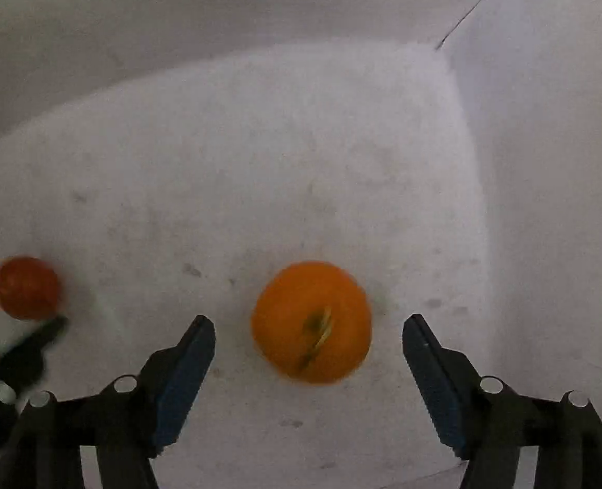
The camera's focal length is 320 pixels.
Question: Please identify which of the greenish stem scar at <311, 322> and the spot at pixel <235, 437> is nearest the camera.
Answer: greenish stem scar at <311, 322>

Question: What is the distance between the camera and the spot at pixel <539, 209> in cm?
Answer: 9.8

Question: farther from camera: the spot at pixel <287, 463> than the spot at pixel <335, 359>?
Answer: yep

Question: The spot at pixel <237, 335>: how much farther than the spot at pixel <352, 339> in cm?
Answer: 2.9

Question: please estimate depth for the spot at pixel <579, 245>
I need it in cm.
Answer: 7.9

